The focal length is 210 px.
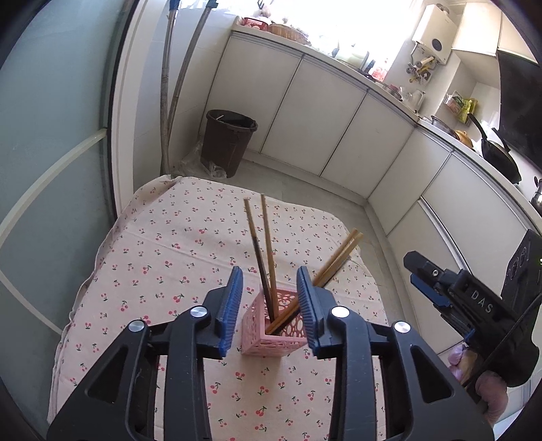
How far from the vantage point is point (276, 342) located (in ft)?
0.71

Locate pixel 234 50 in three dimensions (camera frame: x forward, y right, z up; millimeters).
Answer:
(811, -193, 892)

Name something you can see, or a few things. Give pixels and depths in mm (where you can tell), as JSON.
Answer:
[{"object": "cherry-print tablecloth", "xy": [163, 258], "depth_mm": 332}, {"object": "brown waste bin", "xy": [229, 145], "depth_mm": 902}, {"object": "pink perforated holder", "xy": [271, 334]}]

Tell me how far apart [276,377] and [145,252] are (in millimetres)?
304

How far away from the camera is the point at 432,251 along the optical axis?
73.4 cm

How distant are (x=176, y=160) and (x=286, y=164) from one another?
660 mm

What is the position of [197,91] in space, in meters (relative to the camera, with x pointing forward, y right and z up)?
(0.806, -0.347, 0.612)

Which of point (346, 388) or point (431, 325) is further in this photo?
point (431, 325)

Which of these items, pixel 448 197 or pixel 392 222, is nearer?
pixel 448 197

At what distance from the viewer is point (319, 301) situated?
0.09 metres

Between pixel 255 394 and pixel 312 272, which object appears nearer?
pixel 255 394

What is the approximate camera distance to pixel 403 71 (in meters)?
1.14

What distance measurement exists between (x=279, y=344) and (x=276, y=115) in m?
1.11

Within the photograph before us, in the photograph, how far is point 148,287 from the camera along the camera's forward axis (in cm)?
28.2

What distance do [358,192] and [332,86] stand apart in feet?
2.41

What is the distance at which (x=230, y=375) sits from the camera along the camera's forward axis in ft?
0.77

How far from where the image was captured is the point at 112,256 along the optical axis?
0.933ft

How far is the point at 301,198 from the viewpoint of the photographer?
1.19m
